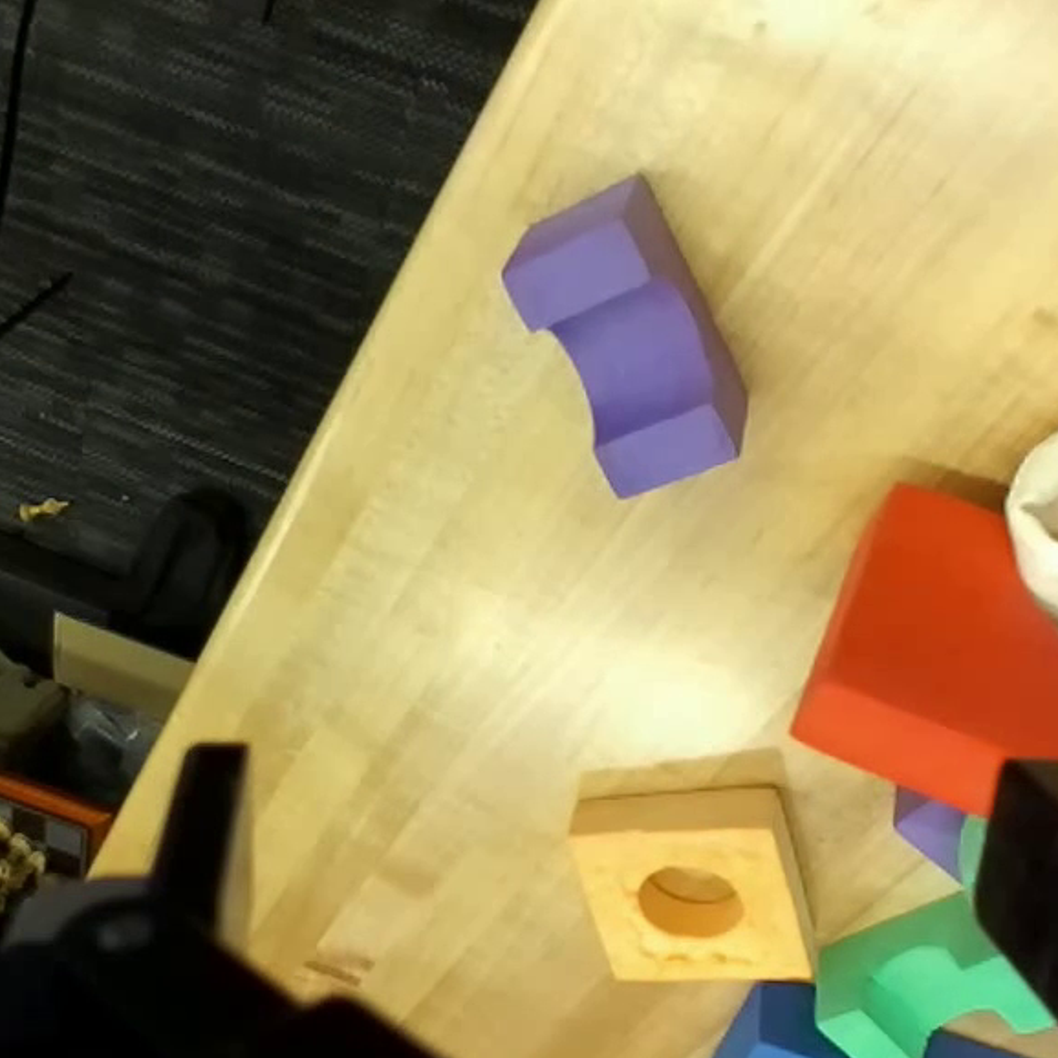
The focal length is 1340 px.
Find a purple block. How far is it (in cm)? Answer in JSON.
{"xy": [599, 280], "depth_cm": 35.4}
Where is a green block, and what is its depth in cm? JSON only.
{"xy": [916, 971], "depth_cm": 49.3}
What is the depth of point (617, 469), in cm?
38.2
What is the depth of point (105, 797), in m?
1.547
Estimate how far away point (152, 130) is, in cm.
144.6
